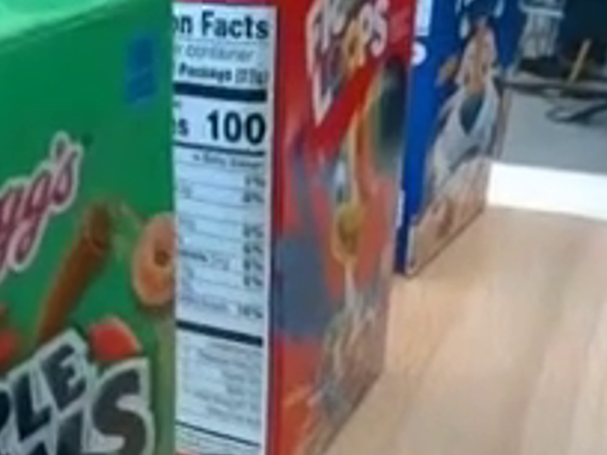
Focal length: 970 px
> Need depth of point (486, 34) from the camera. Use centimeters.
32.1
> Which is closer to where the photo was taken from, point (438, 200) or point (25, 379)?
point (25, 379)
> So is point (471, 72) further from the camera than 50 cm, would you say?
no
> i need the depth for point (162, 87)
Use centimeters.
10.4
